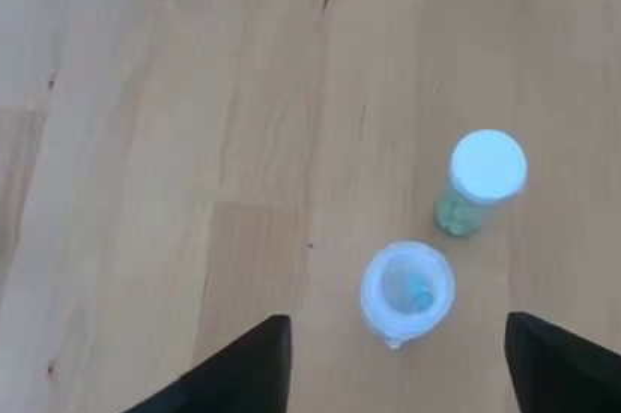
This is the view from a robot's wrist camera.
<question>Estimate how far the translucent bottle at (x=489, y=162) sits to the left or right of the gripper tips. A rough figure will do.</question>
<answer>Right: 3 cm</answer>
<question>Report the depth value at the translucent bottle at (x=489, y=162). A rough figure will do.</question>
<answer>Around 17 cm</answer>
